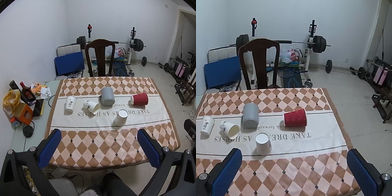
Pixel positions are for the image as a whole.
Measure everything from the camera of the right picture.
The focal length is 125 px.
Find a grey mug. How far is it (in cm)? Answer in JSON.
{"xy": [250, 114], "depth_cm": 58.3}
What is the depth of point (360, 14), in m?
1.736
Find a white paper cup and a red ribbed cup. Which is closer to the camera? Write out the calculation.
White paper cup: at (264, 143), depth ≈ 48.1 cm
Red ribbed cup: at (295, 118), depth ≈ 61.5 cm
Compare the depths: 48.1 < 61.5
Closer: white paper cup
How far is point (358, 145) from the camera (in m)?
1.383
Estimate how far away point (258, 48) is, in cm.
101.0
